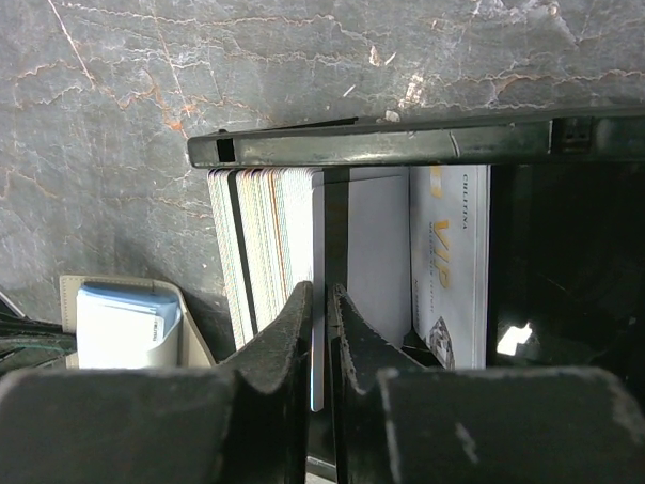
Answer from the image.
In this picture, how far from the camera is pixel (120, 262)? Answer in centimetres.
32.3

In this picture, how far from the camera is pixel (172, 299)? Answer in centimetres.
29.1

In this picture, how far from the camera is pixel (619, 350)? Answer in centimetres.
15.6

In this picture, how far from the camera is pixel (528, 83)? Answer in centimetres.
14.7

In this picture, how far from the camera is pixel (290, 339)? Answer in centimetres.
9.4

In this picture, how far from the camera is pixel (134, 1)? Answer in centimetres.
23.3

